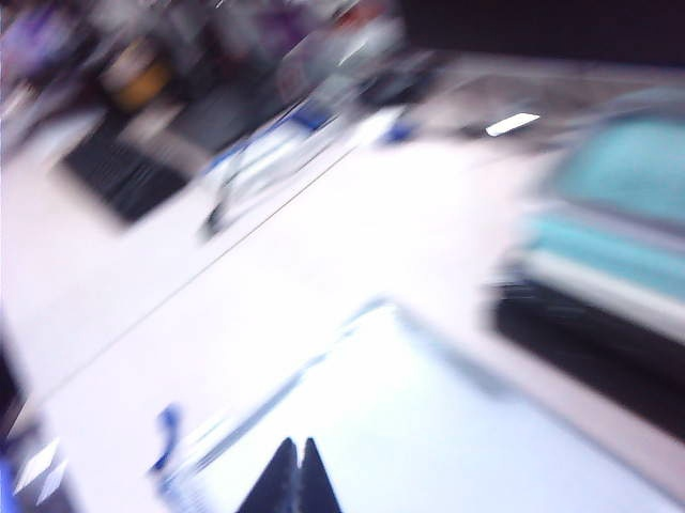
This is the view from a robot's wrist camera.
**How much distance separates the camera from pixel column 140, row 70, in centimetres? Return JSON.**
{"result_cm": 99.6}

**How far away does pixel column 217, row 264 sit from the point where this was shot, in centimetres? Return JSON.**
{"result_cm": 57.8}

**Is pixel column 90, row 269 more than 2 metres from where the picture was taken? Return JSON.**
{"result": false}

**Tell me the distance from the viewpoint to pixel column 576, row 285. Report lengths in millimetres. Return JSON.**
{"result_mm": 331}

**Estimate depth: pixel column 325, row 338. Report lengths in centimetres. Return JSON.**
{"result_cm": 44.2}

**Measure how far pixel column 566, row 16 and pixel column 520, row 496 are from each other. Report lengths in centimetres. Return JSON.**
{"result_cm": 28.8}

